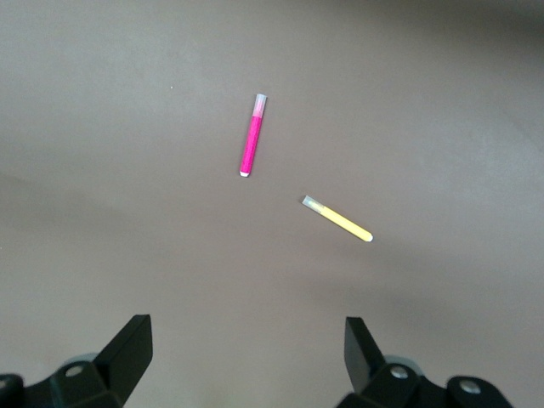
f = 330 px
### Please estimate how far the magenta pen seen at (252, 137) lies ahead of the gripper tips along its pointing axis.
A: 38.6 cm B: 69.5 cm
A

### Please estimate how far the yellow pen seen at (337, 219) lies ahead of the gripper tips along its pointing axis.
A: 38.8 cm B: 78.2 cm C: 55.1 cm D: 27.4 cm
A

### State the up/down offset of the magenta pen seen at (252, 137) from the gripper's pointing line in the gripper frame.
A: up: 12.6 cm B: down: 12.6 cm
A

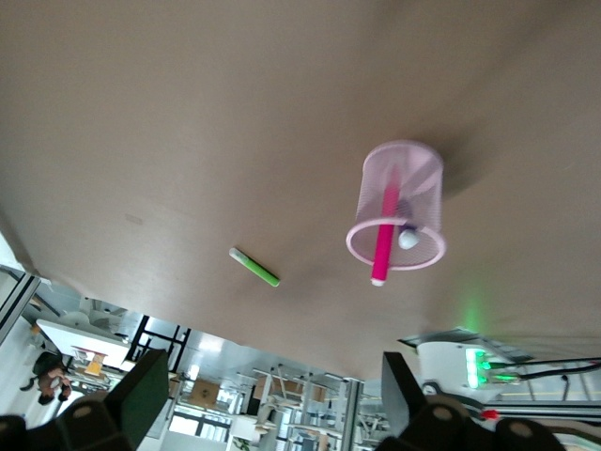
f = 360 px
### Please estimate how far the holder seen at (412, 183) lies ahead of the gripper tips along its pointing axis.
A: 24.8 cm B: 16.7 cm C: 11.3 cm D: 36.8 cm
B

### State the up/down offset of the holder seen at (412, 183) from the gripper's pointing line in the gripper frame.
A: down: 7.9 cm B: up: 7.9 cm
B

